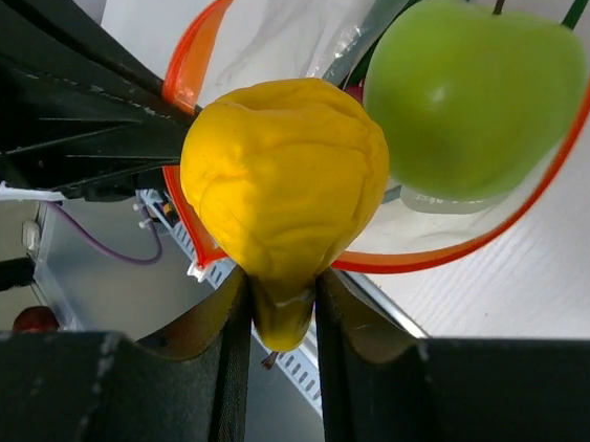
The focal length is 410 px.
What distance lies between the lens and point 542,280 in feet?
0.941

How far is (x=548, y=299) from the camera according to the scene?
0.286m

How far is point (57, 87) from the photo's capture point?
0.436 ft

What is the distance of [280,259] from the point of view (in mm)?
118

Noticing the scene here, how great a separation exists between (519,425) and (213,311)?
73mm

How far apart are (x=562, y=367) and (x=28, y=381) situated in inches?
1.76

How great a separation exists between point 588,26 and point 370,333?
0.282 m

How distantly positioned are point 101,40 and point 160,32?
424 mm

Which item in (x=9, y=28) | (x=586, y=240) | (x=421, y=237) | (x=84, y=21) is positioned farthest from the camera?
(x=421, y=237)

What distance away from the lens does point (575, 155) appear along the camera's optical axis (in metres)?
0.266

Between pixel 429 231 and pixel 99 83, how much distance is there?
266 mm

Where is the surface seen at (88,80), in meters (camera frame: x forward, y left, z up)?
(0.137, 0.070, 0.048)

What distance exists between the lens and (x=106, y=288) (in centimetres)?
64.8

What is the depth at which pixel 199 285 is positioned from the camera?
1.679 ft

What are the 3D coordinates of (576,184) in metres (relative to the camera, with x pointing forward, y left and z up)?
(0.267, -0.183, 0.023)

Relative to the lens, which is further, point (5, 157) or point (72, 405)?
point (5, 157)

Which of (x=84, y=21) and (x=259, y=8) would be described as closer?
(x=84, y=21)

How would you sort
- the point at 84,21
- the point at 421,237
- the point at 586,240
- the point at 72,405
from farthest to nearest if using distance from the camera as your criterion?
the point at 421,237 → the point at 586,240 → the point at 84,21 → the point at 72,405

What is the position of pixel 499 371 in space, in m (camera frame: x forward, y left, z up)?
(0.034, -0.017, -0.013)

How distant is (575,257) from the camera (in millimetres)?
273

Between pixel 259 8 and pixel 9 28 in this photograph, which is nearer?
pixel 9 28

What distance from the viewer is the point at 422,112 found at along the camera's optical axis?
0.545ft

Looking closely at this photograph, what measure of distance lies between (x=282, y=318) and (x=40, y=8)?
12.8 cm
